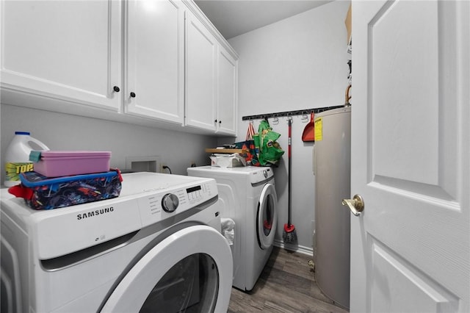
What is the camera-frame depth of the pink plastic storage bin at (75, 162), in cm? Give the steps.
Opposite edges: (30, 160), (110, 160)
Physical size across the line of sight ~ 23.5 cm
Apparent size = 110 - 30 = 80 px
Focal length ~ 170 px
Distance from the camera = focal length * physical size / apparent size = 170 * 23.5 / 80 = 49.9 cm
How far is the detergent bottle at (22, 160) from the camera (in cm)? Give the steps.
Opposite edges: (41, 141), (4, 185)
Physical size across the line of sight ~ 25.4 cm
Apparent size = sqrt((41 - 4)**2 + (185 - 141)**2) = 57 px
Distance from the camera = focal length * physical size / apparent size = 170 * 25.4 / 57 = 75.8 cm
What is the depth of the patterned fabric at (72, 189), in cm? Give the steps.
Opposite edges: (7, 191), (122, 187)
Physical size across the line of sight ~ 31.5 cm
Apparent size = sqrt((122 - 7)**2 + (191 - 187)**2) = 115 px
Distance from the camera = focal length * physical size / apparent size = 170 * 31.5 / 115 = 46.6 cm
